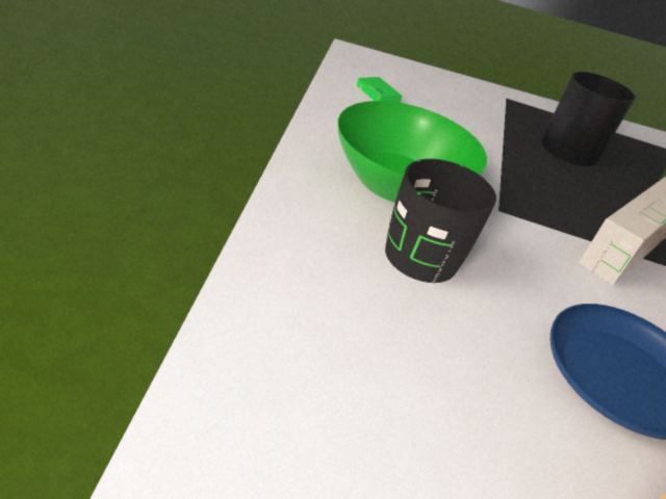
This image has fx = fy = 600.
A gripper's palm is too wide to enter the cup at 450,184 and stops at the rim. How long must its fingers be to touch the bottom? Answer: 7.6cm
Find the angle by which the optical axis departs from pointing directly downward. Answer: 52°
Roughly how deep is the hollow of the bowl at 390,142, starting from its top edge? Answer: 5.0cm
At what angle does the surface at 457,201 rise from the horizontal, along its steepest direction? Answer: 88°
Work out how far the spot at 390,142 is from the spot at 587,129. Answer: 26.6cm
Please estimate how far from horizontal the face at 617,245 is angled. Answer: 90°
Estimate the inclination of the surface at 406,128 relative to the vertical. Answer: 33°
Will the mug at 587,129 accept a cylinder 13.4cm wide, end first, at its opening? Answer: no
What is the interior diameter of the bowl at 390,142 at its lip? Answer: 16.2cm
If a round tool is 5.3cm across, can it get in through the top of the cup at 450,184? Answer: yes
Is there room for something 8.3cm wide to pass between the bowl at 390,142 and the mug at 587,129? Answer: yes
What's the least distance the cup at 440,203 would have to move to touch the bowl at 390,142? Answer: 1.0cm
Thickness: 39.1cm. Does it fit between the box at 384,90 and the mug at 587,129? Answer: no
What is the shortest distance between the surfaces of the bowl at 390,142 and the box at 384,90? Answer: 10.8cm
